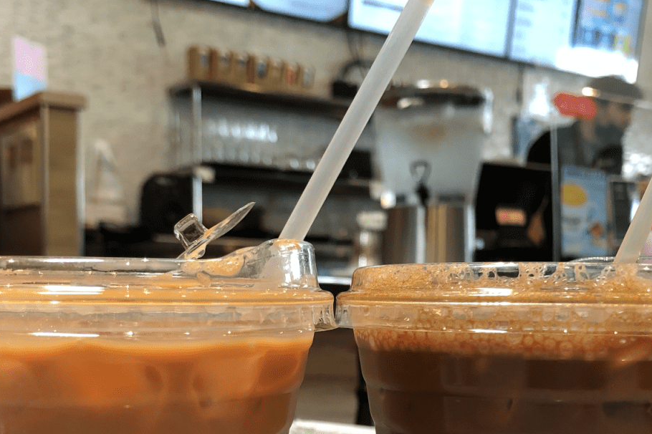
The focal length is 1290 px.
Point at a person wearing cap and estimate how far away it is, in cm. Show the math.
Position in the image: (593, 129)
Edge pixels: (544, 164), (638, 87)
Size in pixels = sqrt((638 - 544)^2 + (164 - 87)^2) = 122 px
Physical size: about 35.5 cm
Depth = focal length * physical size / size in pixels = 1290 * 35.5 / 122 = 375.4 cm
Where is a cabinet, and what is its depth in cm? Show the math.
Position in the image: (37, 175)
Edge pixels: (36, 254), (41, 91)
Size in pixels = sqrt((41 - 36)^2 + (254 - 91)^2) = 163 px
Physical size: about 56.8 cm
Depth = focal length * physical size / size in pixels = 1290 * 56.8 / 163 = 449.5 cm
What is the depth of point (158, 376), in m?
1.746
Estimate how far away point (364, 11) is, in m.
6.295
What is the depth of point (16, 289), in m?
1.737
